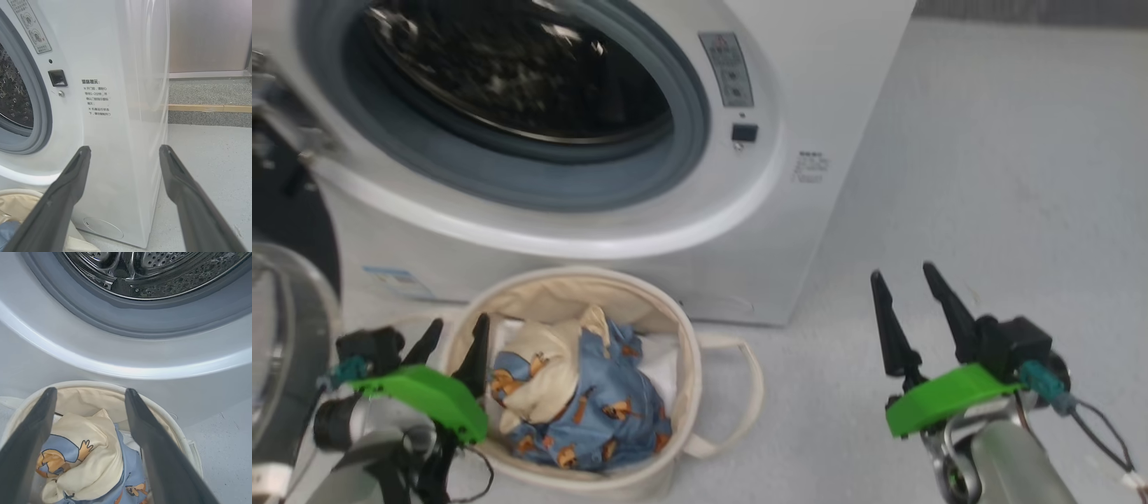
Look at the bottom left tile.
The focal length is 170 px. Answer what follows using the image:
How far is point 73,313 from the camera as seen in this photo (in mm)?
233

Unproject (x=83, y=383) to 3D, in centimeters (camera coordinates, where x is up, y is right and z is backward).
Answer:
(-1.2, -8.4, -32.9)

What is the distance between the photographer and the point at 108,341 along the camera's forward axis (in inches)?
10.91

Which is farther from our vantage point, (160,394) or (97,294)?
(160,394)

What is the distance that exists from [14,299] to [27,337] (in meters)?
0.060

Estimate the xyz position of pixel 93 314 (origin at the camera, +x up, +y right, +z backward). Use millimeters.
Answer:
(94, -47, -247)

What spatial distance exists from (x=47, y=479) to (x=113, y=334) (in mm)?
247

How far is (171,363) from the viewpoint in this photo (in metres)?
0.315

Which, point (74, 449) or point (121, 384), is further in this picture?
point (121, 384)

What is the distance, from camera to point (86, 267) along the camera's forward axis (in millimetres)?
241

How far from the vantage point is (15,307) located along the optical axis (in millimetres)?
221

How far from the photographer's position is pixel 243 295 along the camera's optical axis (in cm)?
22.7

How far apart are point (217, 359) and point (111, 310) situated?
186 mm

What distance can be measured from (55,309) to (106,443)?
0.692ft

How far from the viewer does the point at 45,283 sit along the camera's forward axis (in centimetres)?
19.7

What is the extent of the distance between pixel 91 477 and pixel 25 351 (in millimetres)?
227

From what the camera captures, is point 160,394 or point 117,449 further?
point 160,394

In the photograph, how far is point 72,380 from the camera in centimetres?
33.5

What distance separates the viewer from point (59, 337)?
271 millimetres

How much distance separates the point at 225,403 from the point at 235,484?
36.7cm

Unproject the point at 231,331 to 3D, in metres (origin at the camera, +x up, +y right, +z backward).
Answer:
(0.064, 0.144, -0.255)
